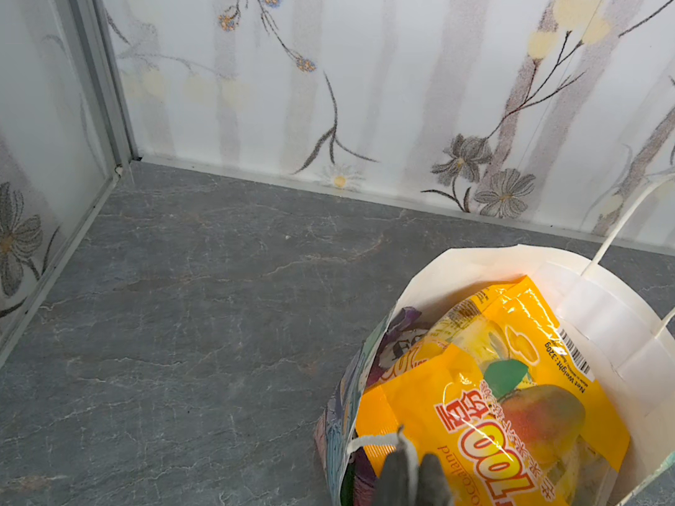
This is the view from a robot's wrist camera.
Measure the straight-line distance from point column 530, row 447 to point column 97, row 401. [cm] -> 38.8
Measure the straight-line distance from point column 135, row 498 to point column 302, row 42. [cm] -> 48.1
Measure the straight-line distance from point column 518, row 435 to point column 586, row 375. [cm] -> 8.1
